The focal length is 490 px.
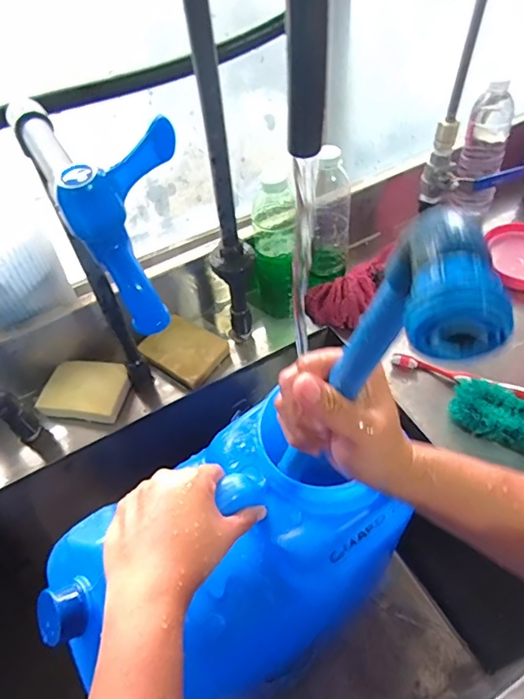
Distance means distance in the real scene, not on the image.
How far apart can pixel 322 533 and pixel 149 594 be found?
14.9 cm

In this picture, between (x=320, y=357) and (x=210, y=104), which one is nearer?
(x=320, y=357)

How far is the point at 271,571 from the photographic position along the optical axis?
41.0 centimetres

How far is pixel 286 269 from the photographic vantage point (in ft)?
2.179

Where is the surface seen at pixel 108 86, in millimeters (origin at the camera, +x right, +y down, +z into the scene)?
(-170, -292, 542)

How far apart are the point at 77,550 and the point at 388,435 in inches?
10.22

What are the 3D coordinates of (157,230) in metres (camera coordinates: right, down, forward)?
(-0.156, -0.179, 0.732)

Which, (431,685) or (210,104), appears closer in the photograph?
(210,104)

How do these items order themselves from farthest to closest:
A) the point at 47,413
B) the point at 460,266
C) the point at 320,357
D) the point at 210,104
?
1. the point at 47,413
2. the point at 210,104
3. the point at 320,357
4. the point at 460,266

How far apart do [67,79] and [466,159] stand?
0.558 meters

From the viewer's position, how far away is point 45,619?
352 mm

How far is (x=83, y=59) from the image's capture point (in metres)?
0.561

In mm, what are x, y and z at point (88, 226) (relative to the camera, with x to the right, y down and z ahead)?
(-86, -61, 242)

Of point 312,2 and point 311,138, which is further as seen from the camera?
point 311,138

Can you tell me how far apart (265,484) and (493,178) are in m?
0.495

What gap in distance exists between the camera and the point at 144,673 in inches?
10.65

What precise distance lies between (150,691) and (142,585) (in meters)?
0.060

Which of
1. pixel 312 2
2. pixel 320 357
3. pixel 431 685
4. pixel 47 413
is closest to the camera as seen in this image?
pixel 312 2

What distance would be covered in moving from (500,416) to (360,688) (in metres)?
0.470

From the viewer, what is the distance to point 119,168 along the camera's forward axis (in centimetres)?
23.7

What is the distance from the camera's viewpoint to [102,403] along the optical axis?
59.1 centimetres

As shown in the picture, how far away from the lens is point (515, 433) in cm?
53.2

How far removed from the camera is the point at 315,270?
692mm
